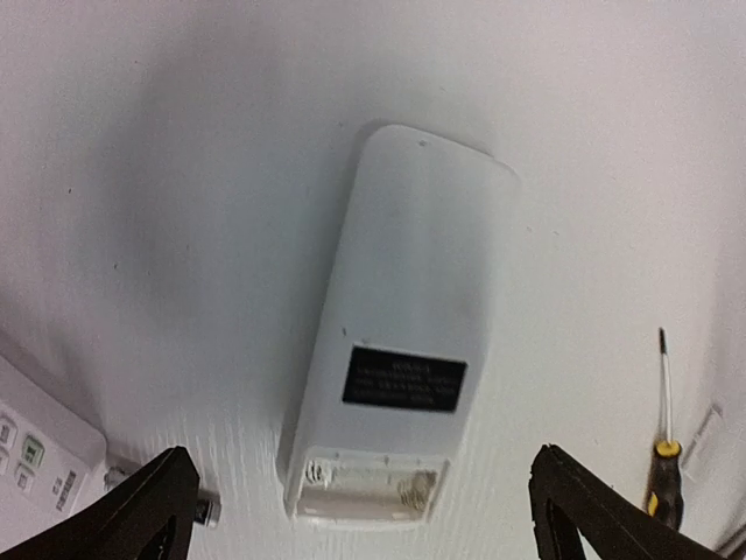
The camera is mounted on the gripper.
approach-axis distance from the jaw tips to the white remote seen at column 408, row 338: 3 cm
wrist-cam TCP alignment to the white remote seen at column 408, row 338: right by 1 cm, up by 2 cm
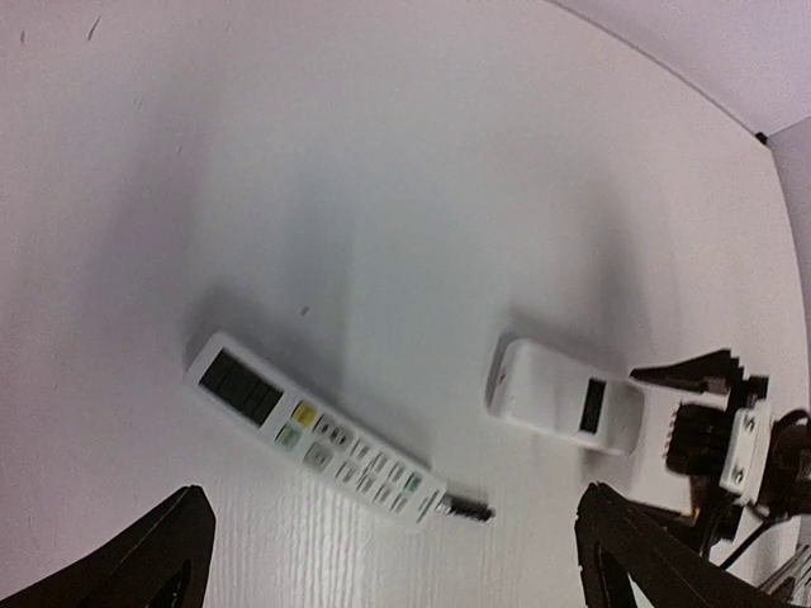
approach-axis distance from the jaw tips to the keypad remote seen at column 317, row 432: 10 cm
